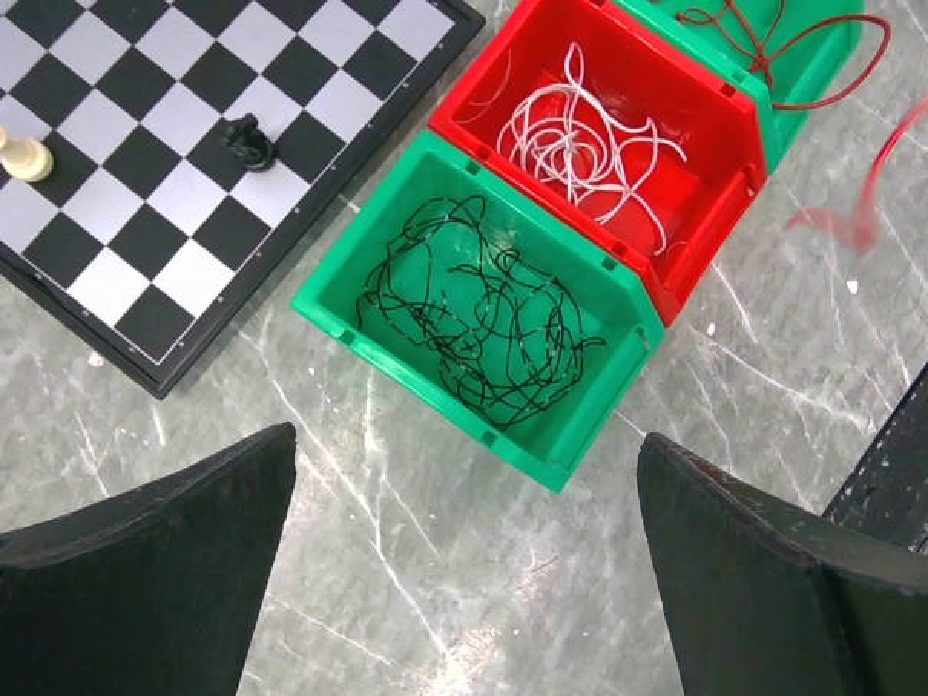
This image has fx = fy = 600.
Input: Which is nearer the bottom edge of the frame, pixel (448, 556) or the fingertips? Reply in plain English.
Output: Pixel (448, 556) is closer to the bottom edge than the fingertips.
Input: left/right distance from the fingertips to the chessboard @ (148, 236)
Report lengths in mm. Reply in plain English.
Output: It's 204mm left.
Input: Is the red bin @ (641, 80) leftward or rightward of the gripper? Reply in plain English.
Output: For the red bin @ (641, 80), it's right.
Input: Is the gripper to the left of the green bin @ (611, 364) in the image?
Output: yes
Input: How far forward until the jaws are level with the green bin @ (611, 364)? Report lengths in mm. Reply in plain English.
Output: 145mm from the fingertips.
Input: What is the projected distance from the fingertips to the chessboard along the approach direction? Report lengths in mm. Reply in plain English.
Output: Approx. 209mm.
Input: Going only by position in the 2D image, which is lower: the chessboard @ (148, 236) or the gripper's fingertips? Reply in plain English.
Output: In the 2D image, the gripper's fingertips appear lower than the chessboard @ (148, 236).
